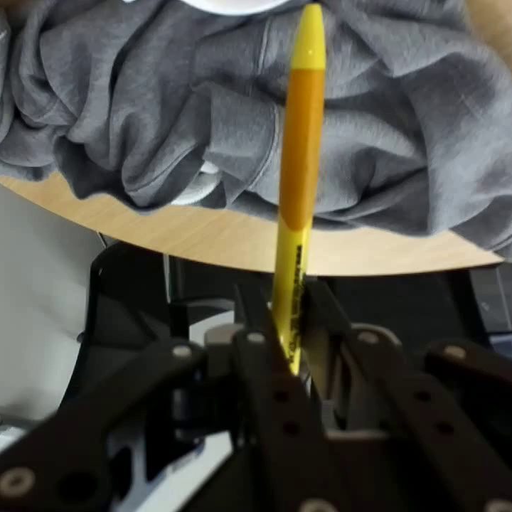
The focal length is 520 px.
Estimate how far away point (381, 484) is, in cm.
8.5
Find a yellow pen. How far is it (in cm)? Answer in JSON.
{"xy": [303, 135], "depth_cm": 14.0}
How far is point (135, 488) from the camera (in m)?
0.10
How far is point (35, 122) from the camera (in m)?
0.42
